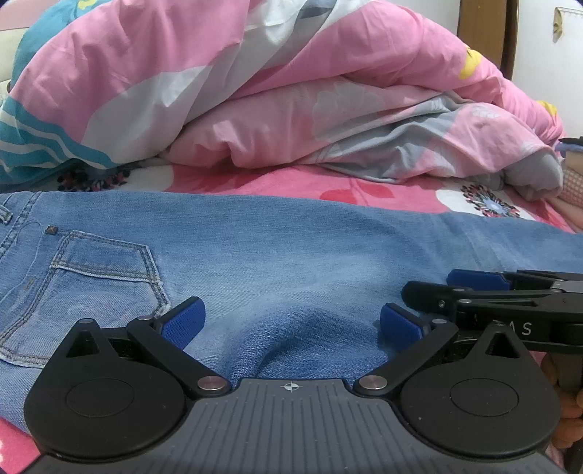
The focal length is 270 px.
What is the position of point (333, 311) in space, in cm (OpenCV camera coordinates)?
(2.3, 3.7, 14.0)

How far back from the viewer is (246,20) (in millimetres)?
189

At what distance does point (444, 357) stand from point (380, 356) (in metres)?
0.05

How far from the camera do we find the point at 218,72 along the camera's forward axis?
0.21 metres

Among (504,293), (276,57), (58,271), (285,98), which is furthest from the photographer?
(285,98)

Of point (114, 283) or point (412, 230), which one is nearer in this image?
point (114, 283)

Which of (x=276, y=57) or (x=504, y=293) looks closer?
(x=504, y=293)

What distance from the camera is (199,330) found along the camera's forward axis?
0.12 meters

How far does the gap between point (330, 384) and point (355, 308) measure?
3.66 inches

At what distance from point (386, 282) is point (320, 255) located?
0.05 metres

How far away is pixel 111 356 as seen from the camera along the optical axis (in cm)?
6.3

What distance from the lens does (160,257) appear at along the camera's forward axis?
0.17m

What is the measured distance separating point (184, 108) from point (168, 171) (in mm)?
96

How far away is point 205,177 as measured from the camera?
11.86 inches

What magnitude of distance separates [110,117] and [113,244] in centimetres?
13.8

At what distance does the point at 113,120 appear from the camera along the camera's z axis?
0.688ft

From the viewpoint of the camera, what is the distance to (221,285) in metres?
0.16

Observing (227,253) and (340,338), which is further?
(227,253)

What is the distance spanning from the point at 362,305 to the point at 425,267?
87 millimetres

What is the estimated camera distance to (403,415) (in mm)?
49

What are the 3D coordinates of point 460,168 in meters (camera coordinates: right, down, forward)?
(0.260, -0.112, 0.354)

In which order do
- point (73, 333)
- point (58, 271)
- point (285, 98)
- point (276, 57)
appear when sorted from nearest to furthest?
point (73, 333), point (58, 271), point (276, 57), point (285, 98)

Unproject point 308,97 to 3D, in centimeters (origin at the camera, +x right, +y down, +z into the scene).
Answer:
(1.9, -16.0, 27.8)
